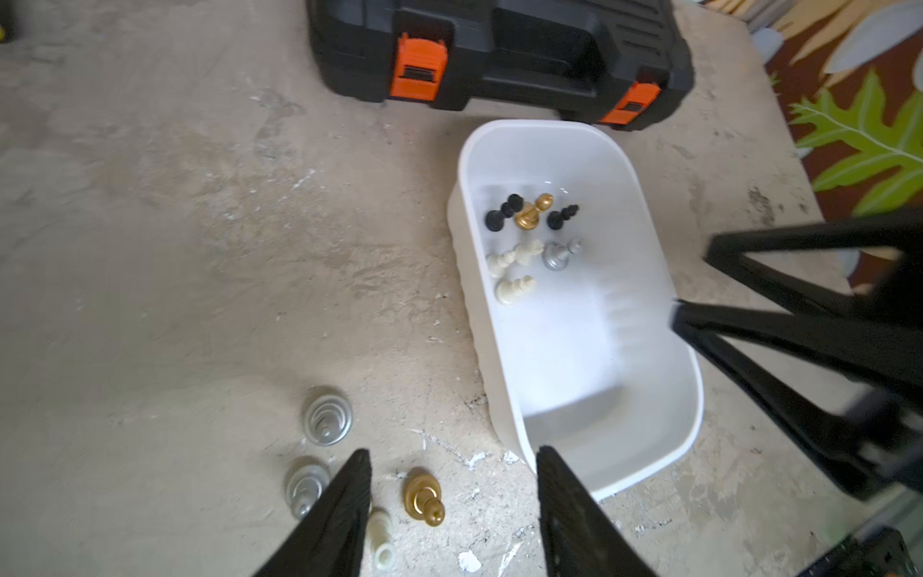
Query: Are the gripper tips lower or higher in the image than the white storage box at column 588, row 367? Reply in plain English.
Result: The gripper tips are lower in the image.
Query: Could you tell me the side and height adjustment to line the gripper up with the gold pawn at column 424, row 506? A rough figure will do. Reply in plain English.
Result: Shift 0.02m left and 0.11m down.
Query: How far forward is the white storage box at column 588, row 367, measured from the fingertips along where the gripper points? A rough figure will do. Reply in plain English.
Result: It's 0.16m.
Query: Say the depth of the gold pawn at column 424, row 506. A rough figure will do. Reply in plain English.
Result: Close to 0.19m.
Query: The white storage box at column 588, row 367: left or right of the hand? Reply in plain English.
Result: Right for the white storage box at column 588, row 367.
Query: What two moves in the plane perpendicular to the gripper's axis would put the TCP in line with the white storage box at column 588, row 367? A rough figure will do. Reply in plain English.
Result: You'd move 0.12m right and 0.11m down.
